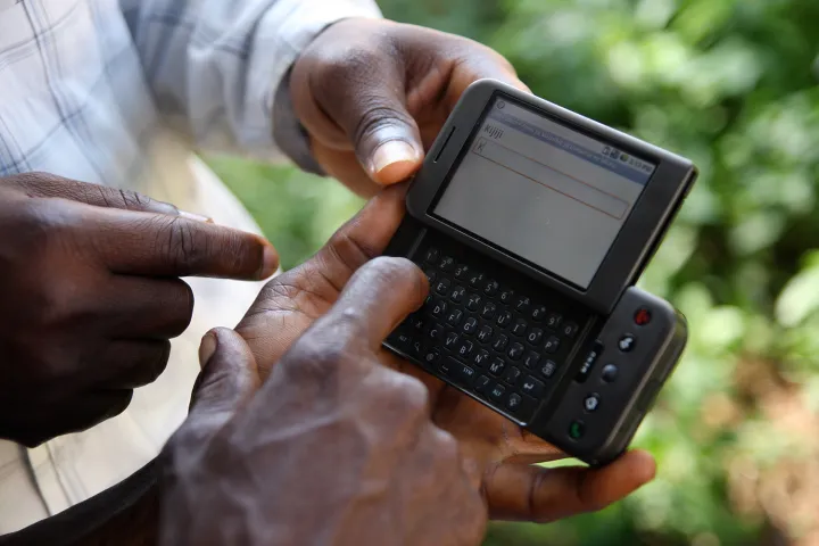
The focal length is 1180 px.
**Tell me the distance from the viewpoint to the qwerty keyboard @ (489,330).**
406mm.

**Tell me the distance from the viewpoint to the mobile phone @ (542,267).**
406mm.

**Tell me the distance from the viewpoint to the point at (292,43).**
480mm.

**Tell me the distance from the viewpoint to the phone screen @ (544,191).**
409mm.

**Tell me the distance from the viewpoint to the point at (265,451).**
320mm.

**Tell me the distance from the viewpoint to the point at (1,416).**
365mm.

